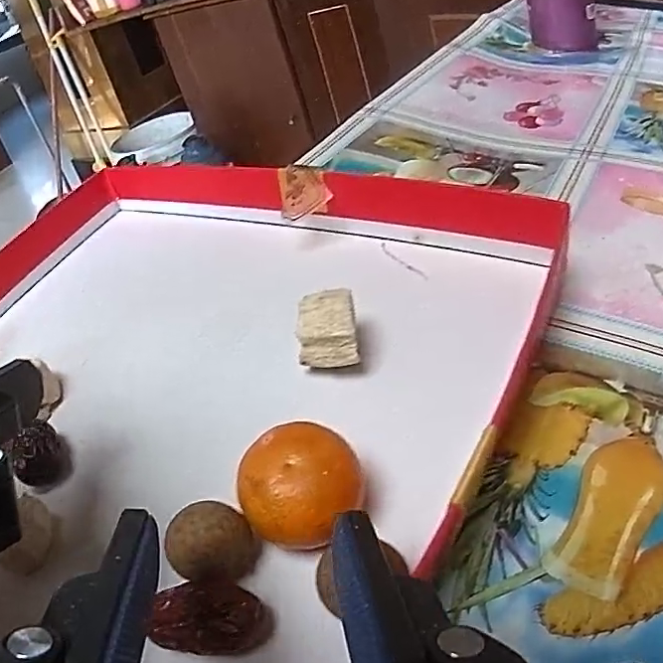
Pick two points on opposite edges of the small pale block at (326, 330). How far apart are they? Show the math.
Actual span ≈ 2.5 cm
Edges: (321, 291), (331, 368)
Span in pixels = √((331 − 321)² + (368 − 291)²) = 78 px
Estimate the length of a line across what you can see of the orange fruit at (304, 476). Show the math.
Actual span ≈ 3.1 cm
Edges: (253, 529), (342, 439)
Span in pixels = √((342 − 253)² + (529 − 439)²) = 127 px
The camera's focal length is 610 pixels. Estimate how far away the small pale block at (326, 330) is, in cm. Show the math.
Depth = focal length × actual span / span in pixels = 610 × 2.5 / 78 = 19.6 cm
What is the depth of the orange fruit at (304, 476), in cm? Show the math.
Depth = focal length × actual span / span in pixels = 610 × 3.1 / 127 = 14.9 cm
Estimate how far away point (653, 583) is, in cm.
12.8
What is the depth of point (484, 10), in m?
1.11
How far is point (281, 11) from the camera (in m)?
1.28
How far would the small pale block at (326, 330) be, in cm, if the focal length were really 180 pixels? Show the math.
Depth = focal length × actual span / span in pixels = 180 × 2.5 / 78 = 5.8 cm
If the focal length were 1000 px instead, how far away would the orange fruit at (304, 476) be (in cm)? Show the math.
Depth = focal length × actual span / span in pixels = 1000 × 3.1 / 127 = 24.4 cm
